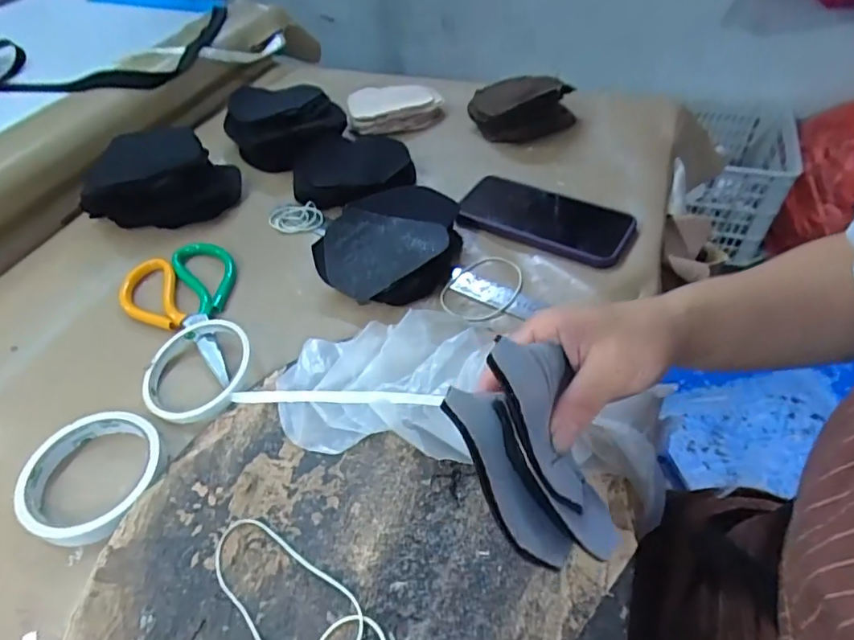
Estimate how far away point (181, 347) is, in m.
0.410
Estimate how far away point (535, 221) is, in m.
0.536
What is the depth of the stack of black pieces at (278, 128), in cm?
63.9
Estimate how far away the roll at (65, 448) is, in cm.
36.6
